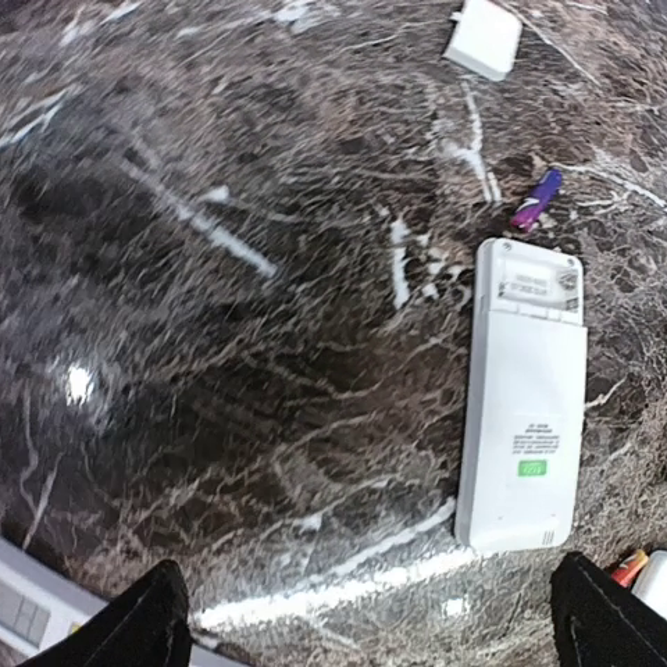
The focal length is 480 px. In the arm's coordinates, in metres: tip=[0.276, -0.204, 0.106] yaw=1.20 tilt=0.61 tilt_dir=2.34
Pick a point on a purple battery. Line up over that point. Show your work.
Purple battery: pixel (544, 193)
Going straight down, the gripper lands at: (305, 501)
Gap right in the image ≈ 0.114 m
Gap up in the image ≈ 0.137 m
Image right, in the arm's axes = (cos(yaw), sin(yaw)) = (cos(1.20), sin(1.20)) = (0.362, 0.932)
Image up, in the arm's axes = (-sin(yaw), cos(yaw)) = (-0.932, 0.362)
Move = gap right * image right + gap up * image up = 0.114 * (0.362, 0.932) + 0.137 * (-0.932, 0.362) = (-0.086, 0.156) m
Goal = tip + move = (0.276, -0.204) + (-0.086, 0.156) = (0.190, -0.048) m
Length of the move = sqrt((-0.086)^2 + 0.156^2) = 0.178 m
Lined up before the move (within 0.02 m)? 0.178 >= 0.02, so no
